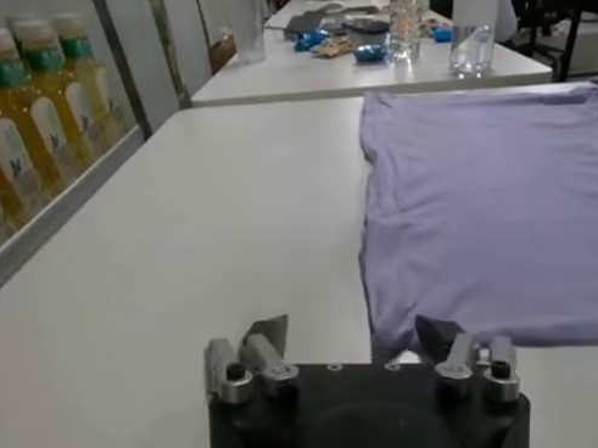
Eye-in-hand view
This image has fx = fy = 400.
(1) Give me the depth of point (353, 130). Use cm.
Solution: 48.1 cm or so.
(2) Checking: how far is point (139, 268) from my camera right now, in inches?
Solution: It's about 12.0 in away.
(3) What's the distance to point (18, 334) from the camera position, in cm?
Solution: It's 26.4 cm away.
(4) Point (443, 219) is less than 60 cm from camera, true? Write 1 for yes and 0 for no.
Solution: 1
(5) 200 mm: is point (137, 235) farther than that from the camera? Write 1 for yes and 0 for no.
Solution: 1
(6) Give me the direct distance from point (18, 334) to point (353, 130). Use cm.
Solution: approx 37.2 cm
